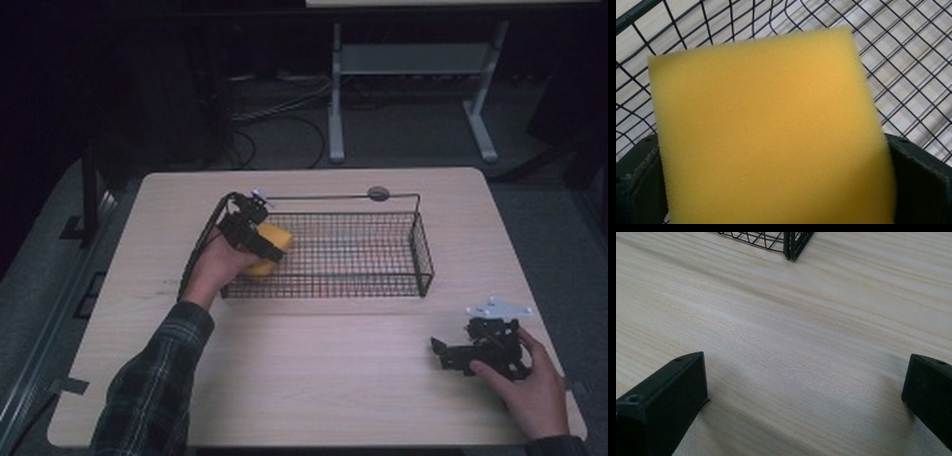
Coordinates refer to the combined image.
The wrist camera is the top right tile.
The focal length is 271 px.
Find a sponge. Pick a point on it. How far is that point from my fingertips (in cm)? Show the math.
Where the fingertips would meet: pixel (770, 147), depth ≈ 11.4 cm
Sponge: pixel (770, 161), depth ≈ 7.8 cm
Ahead = object depth - fingertip depth = 7.8 - 11.4 = -3.6 cm
Right of the fingertips ≈ -0.3 cm
Down from the fingertips ≈ 0.2 cm
Straight-line distance = √(ahead² + right² + down²) = √((-3.6)² + (-0.3)² + 0.2²) = 3.6 cm
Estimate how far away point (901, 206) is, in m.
0.08
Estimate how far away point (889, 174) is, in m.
0.08
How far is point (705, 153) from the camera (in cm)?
7.8
